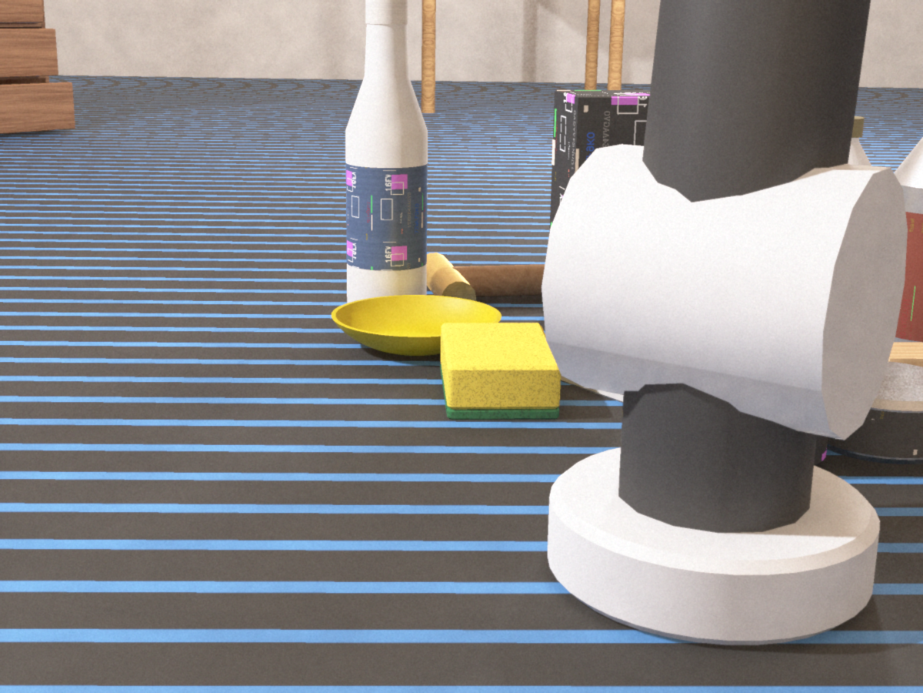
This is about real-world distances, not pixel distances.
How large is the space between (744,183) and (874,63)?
3.331 meters

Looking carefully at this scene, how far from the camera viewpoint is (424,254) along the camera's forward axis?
0.936 meters

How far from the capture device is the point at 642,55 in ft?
11.518

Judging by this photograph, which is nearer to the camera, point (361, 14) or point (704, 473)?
point (704, 473)

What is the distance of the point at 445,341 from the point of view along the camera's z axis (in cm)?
76.8

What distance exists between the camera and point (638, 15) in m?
3.481

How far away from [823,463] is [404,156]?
15.16 inches

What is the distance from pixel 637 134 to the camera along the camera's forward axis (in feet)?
2.883

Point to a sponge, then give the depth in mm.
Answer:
[498,372], 717 mm

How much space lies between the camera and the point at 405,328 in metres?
0.903

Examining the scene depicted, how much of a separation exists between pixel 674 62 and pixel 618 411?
0.307 metres

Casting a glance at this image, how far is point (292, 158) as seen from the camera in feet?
6.040

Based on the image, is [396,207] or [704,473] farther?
[396,207]

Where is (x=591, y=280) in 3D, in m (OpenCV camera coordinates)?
(0.050, -0.025, 0.481)

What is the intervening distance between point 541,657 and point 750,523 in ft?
0.322

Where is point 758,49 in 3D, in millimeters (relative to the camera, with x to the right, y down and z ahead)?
(107, -106, 452)

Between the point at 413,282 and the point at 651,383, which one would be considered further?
the point at 413,282

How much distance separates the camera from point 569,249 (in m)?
0.486
